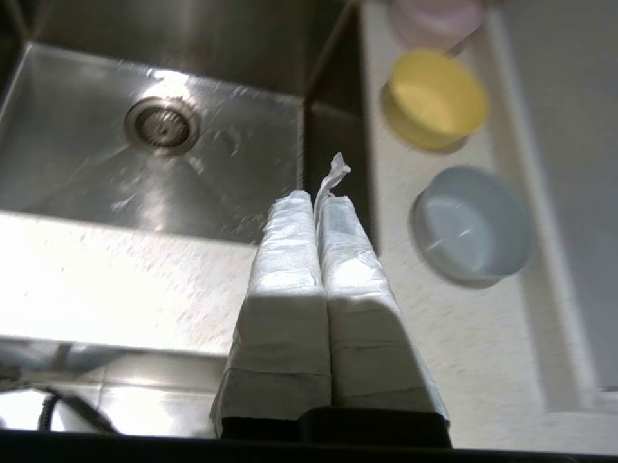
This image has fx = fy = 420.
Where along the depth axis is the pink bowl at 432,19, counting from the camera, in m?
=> Roughly 0.542 meters from the viewpoint.
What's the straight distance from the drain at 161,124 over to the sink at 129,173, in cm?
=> Close to 10.4 centimeters.
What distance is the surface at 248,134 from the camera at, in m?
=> The depth is 0.690 meters.
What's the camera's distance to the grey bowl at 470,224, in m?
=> 0.444 meters.
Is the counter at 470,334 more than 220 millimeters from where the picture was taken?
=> Yes
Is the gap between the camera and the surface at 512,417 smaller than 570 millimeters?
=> Yes
